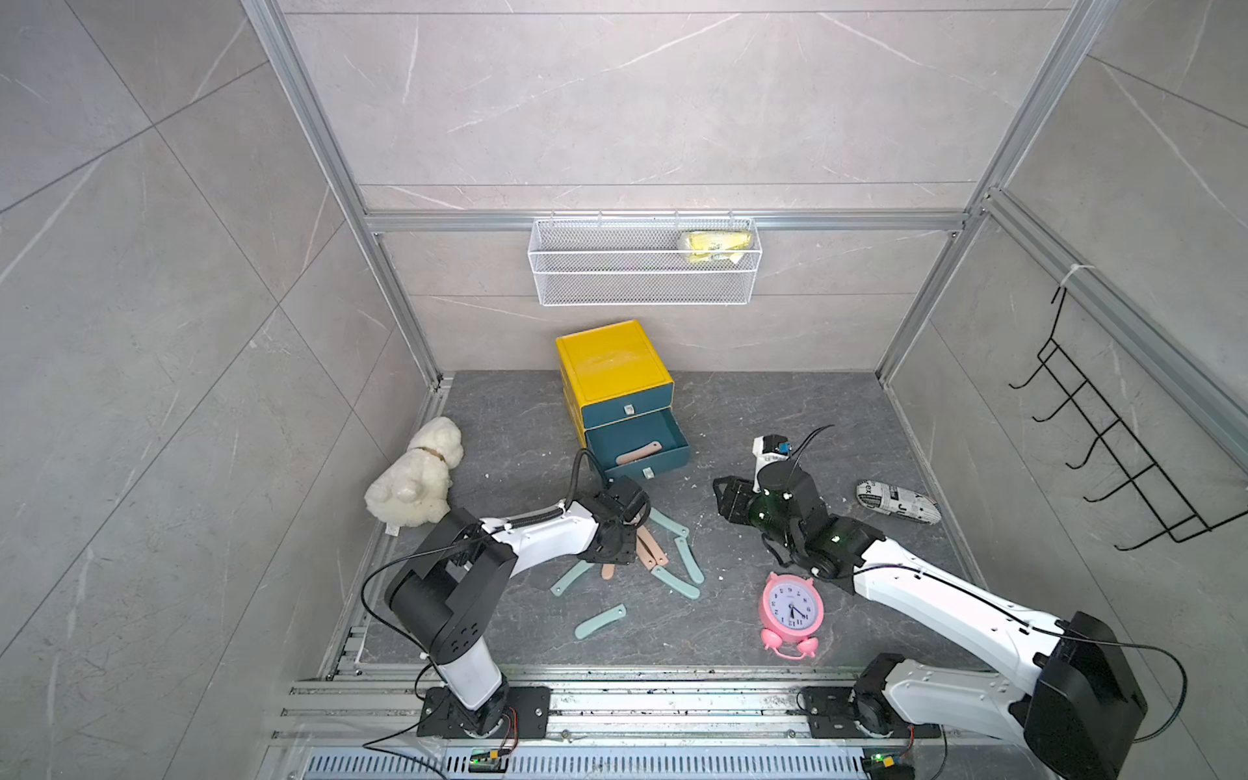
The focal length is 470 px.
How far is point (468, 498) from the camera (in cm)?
101.4
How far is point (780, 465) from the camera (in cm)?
64.2
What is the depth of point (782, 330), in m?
1.165
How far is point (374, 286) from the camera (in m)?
1.020
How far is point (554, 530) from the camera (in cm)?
57.6
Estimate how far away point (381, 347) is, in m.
1.053
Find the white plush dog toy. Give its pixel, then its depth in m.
(411, 491), 0.869 m
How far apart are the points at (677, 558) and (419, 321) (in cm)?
82.1
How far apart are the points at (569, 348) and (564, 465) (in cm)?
26.4
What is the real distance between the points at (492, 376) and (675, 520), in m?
0.618
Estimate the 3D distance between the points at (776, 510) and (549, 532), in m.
0.296
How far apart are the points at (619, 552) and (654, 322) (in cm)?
56.9
